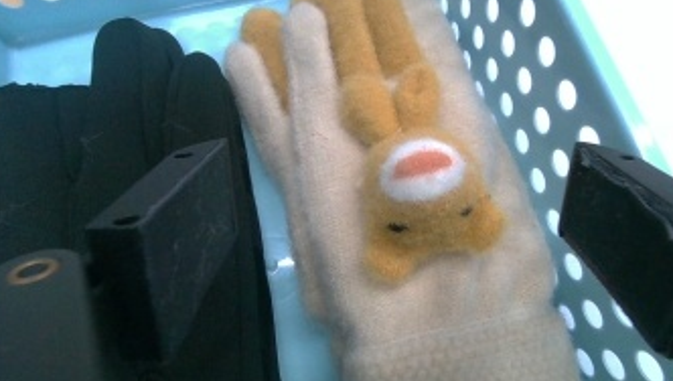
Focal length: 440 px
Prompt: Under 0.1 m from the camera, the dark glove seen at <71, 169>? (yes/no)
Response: No.

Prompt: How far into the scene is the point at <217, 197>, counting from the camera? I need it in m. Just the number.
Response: 0.10

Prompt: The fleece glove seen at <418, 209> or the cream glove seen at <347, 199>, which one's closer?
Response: fleece glove

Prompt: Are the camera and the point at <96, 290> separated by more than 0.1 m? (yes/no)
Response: No.

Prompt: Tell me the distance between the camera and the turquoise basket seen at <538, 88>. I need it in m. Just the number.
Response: 0.13

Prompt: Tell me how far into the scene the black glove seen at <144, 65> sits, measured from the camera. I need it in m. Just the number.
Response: 0.17

